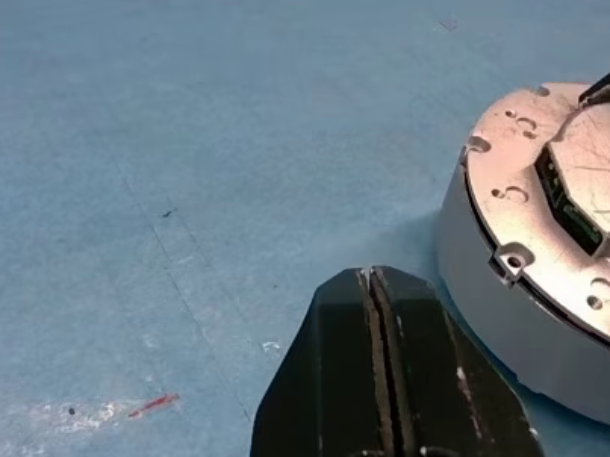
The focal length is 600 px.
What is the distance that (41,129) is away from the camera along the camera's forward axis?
196mm

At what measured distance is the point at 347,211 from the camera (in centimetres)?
18.6

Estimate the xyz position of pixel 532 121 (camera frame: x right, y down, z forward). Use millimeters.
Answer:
(60, -28, 155)

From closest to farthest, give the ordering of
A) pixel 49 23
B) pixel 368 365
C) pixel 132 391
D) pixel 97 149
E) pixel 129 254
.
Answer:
pixel 368 365 → pixel 132 391 → pixel 129 254 → pixel 97 149 → pixel 49 23

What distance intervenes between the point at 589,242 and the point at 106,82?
173 mm

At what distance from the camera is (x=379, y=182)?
19.8 cm

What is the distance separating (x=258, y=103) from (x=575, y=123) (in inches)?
4.55

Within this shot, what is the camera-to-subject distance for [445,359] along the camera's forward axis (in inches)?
2.81

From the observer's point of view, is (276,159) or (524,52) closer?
(276,159)

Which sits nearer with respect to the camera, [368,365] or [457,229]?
[368,365]

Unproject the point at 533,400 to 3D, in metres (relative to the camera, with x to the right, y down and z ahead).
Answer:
(0.056, 0.042, 0.145)

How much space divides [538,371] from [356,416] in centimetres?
8.3

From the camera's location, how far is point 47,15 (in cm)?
24.9

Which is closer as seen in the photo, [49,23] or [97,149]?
[97,149]

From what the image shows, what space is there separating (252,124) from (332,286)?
0.134m

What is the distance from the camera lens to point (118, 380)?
0.138 m

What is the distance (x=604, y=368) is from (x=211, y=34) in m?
0.202

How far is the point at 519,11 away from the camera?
308 millimetres

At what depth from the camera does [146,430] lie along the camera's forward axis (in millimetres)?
130

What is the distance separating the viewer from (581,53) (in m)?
0.281

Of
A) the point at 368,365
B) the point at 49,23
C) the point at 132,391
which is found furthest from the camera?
the point at 49,23

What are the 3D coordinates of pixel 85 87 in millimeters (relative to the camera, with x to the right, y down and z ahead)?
(-80, -52, 217)

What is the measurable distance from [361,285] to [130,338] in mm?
78
